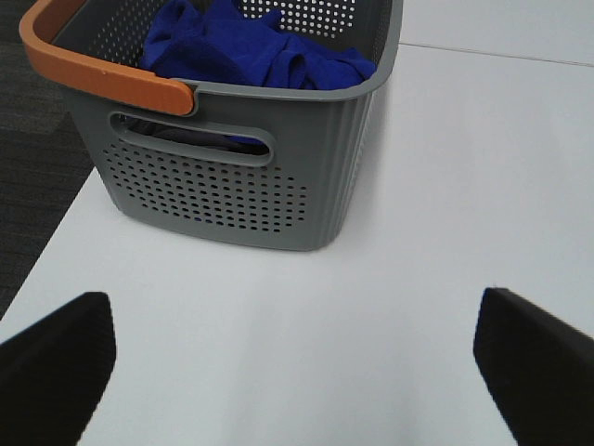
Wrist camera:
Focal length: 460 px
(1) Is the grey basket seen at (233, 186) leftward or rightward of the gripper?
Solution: left
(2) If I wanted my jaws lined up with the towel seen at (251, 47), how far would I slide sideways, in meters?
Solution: 0.040 meters left
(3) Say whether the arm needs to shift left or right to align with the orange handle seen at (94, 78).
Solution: left
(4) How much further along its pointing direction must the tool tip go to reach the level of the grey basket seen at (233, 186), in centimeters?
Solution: ~24.1 centimeters
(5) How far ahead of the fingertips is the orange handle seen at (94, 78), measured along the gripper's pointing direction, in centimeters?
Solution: ~20.3 centimeters
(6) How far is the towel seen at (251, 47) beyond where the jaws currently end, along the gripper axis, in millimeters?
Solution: ~415 millimeters
